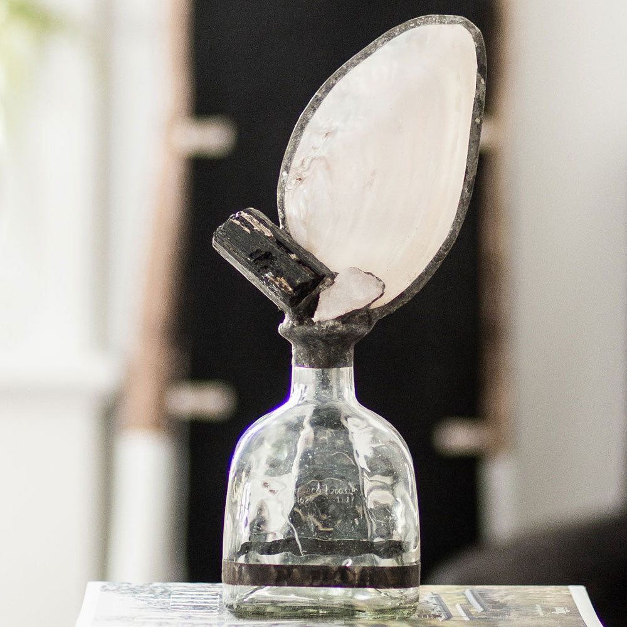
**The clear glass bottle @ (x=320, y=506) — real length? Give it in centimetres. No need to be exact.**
Around 14 centimetres, longest side.

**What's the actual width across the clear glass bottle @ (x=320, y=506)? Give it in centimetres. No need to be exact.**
Somewhere near 10 centimetres.

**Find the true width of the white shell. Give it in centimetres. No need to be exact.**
Something like 9 centimetres.

